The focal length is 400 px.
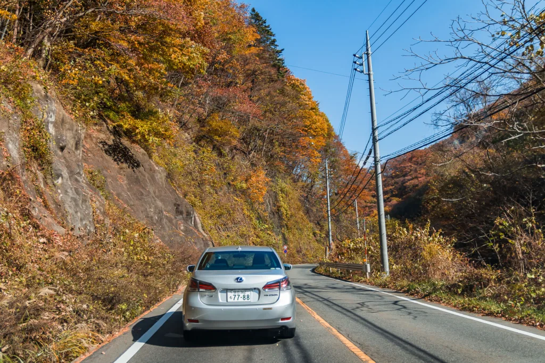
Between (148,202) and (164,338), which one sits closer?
(164,338)

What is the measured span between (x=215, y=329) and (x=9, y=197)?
592 centimetres

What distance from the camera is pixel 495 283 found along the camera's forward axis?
9.91 m

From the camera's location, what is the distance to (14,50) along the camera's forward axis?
11.9 metres

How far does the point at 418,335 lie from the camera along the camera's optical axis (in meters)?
6.23

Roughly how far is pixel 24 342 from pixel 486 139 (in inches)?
964

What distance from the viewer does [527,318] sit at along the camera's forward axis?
7309 millimetres

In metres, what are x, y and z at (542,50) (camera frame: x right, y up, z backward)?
(5.30, 2.58, -7.95)

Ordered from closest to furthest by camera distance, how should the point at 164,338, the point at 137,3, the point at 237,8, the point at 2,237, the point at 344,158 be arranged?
the point at 164,338, the point at 2,237, the point at 137,3, the point at 237,8, the point at 344,158

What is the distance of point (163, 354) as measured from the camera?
5.24 meters

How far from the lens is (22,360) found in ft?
14.9

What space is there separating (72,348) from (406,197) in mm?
63455

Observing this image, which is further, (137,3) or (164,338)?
(137,3)

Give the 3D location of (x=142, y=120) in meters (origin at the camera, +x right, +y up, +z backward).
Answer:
(-6.26, 2.95, -19.53)

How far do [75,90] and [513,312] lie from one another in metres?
16.0

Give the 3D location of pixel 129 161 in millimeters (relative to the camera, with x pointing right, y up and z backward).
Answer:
(-6874, 969, -19391)

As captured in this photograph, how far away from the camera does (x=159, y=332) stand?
6543 mm

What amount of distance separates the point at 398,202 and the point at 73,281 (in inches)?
2570

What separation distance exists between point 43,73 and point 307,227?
116 feet

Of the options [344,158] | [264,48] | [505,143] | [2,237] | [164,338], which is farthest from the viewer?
[344,158]

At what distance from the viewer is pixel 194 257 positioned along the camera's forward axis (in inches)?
690

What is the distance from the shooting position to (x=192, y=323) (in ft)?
17.9

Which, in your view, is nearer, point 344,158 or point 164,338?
point 164,338
